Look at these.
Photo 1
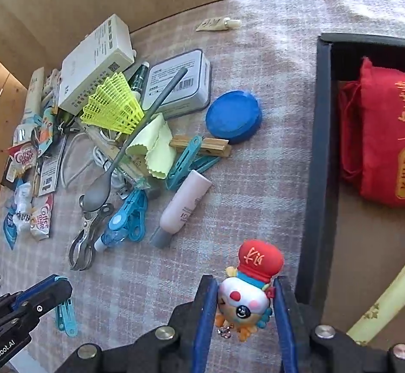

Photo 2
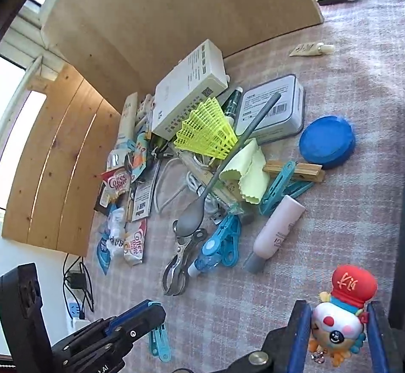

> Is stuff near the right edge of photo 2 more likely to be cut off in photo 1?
no
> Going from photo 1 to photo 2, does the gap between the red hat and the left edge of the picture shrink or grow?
grow
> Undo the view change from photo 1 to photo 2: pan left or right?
right
